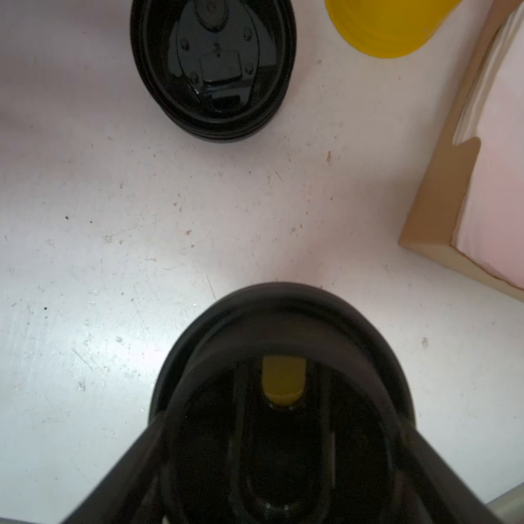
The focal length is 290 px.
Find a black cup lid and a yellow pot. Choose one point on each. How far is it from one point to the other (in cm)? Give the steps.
Black cup lid: at (212, 49), depth ~ 17.9 cm
Yellow pot: at (387, 28), depth ~ 19.0 cm
Offset in the image plane ~ 11.3 cm
Depth offset = 19.0 - 17.9 = 1.1 cm
Straight-line distance = sqrt(offset in the image plane**2 + depth offset**2) = sqrt(11.3**2 + 1.1**2) = 11.4 cm
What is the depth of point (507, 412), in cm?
24.0
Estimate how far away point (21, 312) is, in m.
0.207
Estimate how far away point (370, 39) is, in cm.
20.3
